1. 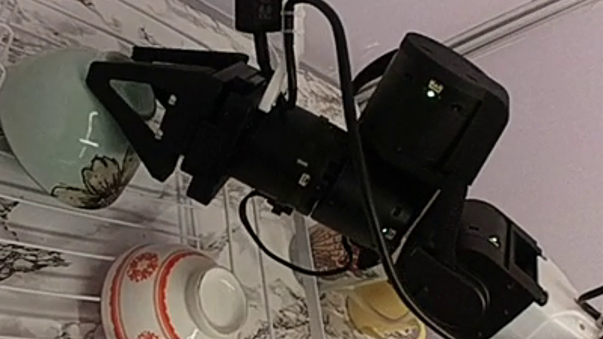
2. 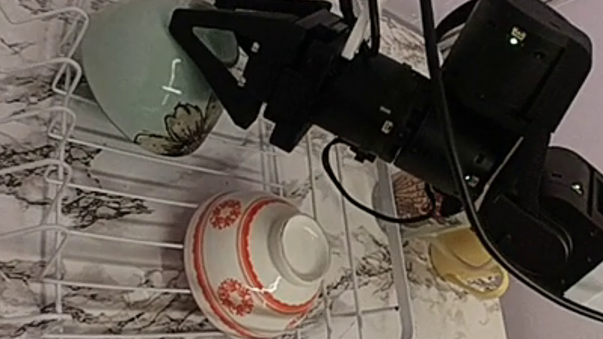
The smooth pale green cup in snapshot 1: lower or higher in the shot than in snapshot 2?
lower
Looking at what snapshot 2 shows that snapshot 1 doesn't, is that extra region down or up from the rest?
down
